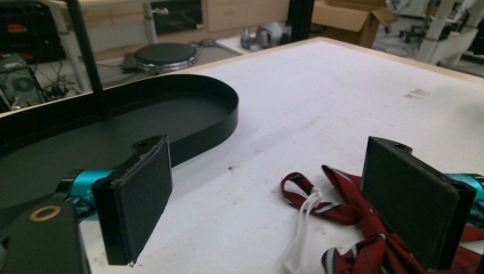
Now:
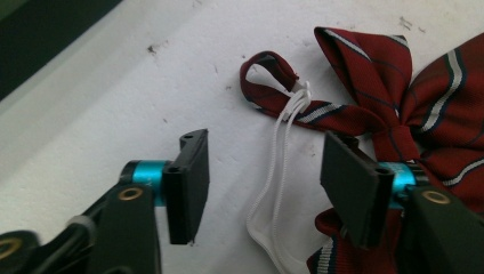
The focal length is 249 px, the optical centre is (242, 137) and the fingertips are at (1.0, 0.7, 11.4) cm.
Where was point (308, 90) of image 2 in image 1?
[319, 192]
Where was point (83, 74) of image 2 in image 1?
[191, 175]
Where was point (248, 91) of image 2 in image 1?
[285, 193]
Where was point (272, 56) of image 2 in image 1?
[299, 175]
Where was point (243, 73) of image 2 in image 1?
[282, 184]
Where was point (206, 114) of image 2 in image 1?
[259, 203]
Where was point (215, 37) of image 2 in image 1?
[266, 167]
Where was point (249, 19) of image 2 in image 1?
[285, 161]
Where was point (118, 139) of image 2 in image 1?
[205, 209]
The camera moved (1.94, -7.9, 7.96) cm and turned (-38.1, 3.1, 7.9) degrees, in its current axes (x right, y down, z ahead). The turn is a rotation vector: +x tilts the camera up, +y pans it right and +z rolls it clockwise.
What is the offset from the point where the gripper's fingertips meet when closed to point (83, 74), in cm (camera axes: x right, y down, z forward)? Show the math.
Same point in image 1: (191, 175)
Lens distortion: small
Without the rotation = (191, 175) rotated by (38.1, -3.1, -7.9) degrees = (163, 6)
Shift in x = 163 - 83 = 80 px
Pixels from centre = 163 - 242 = -79 px
Depth = (focal length · move right - pixels from centre · move ahead) / shift = (249 · 1.94 - (-79) · 7.96) / 80 = (483.06 - (-628.84)) / 80 = 1111.9 / 80 = 13.9 cm
Right of the camera = (x - centre x) · depth / focal length = (83 - 242) · 13.9 / 249 = -8.9 cm
Down from the camera = (y - centre y) · depth / focal length = (74 - 137) · 13.9 / 249 = -3.5 cm
From the fingertips = (right, down, depth) - fingertips = (-8.9, -3.5, 13.9) - (1.0, 0.7, 11.4) = (-9.9, -4.2, 2.5) cm
Between the fingers? no
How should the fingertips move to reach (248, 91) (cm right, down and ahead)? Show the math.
Same point in image 1: (285, 193)
Lens distortion: small
Without the rotation = (285, 193) rotated by (38.1, -3.1, -7.9) degrees = (269, 13)
Shift in y = 13 - 91 = -78 px
Pixels from centre = 13 - 137 = -124 px
Depth = (focal length · move down - pixels from centre · move ahead) / shift = (249 · (-7.9) - (-124) · 7.96) / (-78) = (-1967.1 - (-987.04)) / (-78) = -980.06 / (-78) = 12.6 cm
Right of the camera = (x - centre x) · depth / focal length = (248 - 242) · 12.6 / 249 = 0.3 cm
Down from the camera = (y - centre y) · depth / focal length = (91 - 137) · 12.6 / 249 = -2.3 cm
From the fingertips = (right, down, depth) - fingertips = (0.3, -2.3, 12.6) - (1.0, 0.7, 11.4) = (-0.7, -3.0, 1.2) cm
Between the fingers? no
